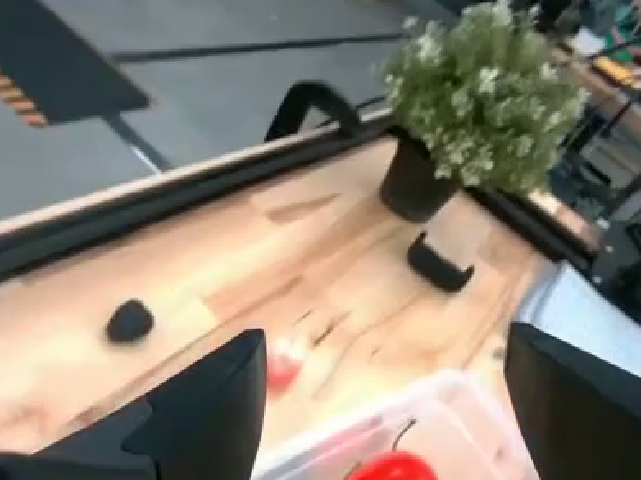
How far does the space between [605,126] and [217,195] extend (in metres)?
1.68

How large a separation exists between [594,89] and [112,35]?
6.330 feet

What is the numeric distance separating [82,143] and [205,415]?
185.7cm

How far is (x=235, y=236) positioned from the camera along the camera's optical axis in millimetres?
426

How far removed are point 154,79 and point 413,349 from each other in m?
2.08

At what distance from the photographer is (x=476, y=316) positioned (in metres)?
0.49

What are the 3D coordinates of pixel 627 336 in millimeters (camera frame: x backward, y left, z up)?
(-559, -332, -105)

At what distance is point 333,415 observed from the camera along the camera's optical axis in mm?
343

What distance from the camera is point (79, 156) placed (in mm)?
1687

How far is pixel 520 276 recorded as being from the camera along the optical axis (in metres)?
0.58

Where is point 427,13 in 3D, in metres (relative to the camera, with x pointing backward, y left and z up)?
(-4.679, -0.936, 1.981)

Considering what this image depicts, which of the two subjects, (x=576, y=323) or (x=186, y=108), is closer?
(x=576, y=323)

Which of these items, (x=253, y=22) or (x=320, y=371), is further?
(x=253, y=22)

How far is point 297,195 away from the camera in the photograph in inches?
19.94

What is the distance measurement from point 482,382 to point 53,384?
316 millimetres

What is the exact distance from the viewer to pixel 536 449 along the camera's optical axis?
0.294 feet

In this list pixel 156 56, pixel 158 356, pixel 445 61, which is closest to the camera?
pixel 158 356

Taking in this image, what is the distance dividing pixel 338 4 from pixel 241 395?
4.40m

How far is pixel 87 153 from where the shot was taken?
1709 mm

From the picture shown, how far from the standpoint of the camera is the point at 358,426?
0.24 meters

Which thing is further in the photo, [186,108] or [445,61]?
[186,108]

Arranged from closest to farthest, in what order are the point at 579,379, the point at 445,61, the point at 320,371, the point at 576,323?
the point at 579,379, the point at 320,371, the point at 445,61, the point at 576,323

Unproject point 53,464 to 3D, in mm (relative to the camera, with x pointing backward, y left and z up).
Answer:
(-41, 21, -17)
